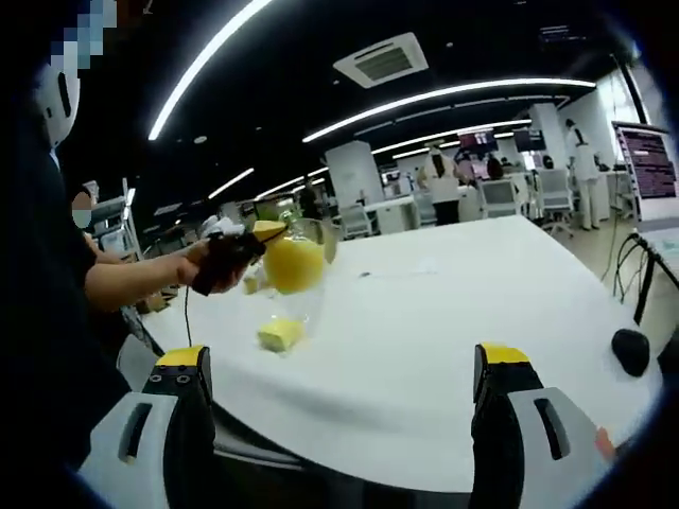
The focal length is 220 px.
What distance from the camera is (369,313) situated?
0.510 m

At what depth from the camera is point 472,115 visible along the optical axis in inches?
180.85

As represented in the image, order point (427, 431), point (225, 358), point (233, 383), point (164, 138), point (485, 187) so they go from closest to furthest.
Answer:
point (427, 431) → point (233, 383) → point (225, 358) → point (485, 187) → point (164, 138)

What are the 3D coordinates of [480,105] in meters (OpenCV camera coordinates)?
(3.523, -3.695, 3.985)

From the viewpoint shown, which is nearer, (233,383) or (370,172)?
(233,383)

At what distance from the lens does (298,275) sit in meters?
0.277

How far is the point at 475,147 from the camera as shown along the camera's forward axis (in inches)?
101.98

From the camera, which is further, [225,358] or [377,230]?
[377,230]

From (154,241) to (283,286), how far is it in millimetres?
6231

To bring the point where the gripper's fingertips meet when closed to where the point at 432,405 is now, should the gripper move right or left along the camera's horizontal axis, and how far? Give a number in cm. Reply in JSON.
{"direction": "right", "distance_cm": 10.5}

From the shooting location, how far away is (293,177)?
5.269m

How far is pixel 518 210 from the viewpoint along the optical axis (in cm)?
188.2

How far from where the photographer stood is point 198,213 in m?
4.957

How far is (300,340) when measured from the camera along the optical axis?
1.531 ft

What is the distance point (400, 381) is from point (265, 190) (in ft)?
18.686

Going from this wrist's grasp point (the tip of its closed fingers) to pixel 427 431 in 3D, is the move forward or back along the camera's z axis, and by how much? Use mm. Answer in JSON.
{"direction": "forward", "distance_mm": 57}

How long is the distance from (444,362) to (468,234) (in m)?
0.707

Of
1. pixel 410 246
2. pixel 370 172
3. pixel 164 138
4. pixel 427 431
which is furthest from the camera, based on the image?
pixel 370 172

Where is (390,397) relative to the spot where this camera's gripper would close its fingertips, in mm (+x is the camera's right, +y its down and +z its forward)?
(58, 149, 131)

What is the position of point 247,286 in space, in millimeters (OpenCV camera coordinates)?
(-400, 154, 892)

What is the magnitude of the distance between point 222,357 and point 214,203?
225.65 inches

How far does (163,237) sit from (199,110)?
377.5 centimetres

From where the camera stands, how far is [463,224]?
3.391ft

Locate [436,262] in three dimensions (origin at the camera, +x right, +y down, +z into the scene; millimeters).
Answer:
(305, 38, 674)

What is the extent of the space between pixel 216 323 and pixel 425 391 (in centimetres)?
68.6

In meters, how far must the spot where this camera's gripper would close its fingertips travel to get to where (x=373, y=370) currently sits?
0.242

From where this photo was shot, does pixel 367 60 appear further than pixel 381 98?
No
